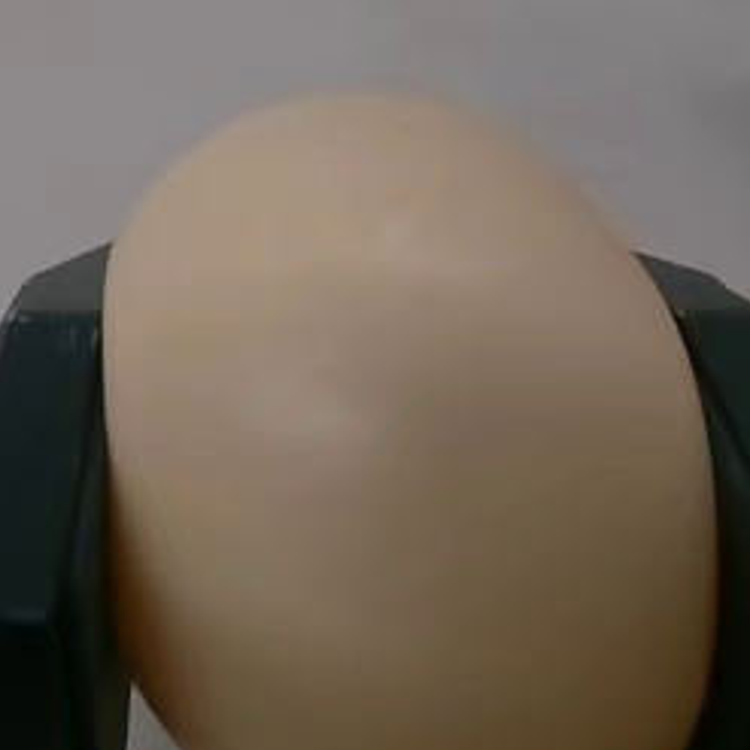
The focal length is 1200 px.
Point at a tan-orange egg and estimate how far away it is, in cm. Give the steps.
Pixel: (411, 469)
Edges: (113, 507), (708, 479)
Apparent size = sqrt((708 - 113)^2 + (507 - 479)^2) = 596 px
Physical size: about 3.3 cm
Depth = focal length * physical size / apparent size = 1200 * 3.3 / 596 = 6.6 cm
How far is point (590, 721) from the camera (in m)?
0.063
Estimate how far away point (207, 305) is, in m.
0.068
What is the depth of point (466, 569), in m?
0.062
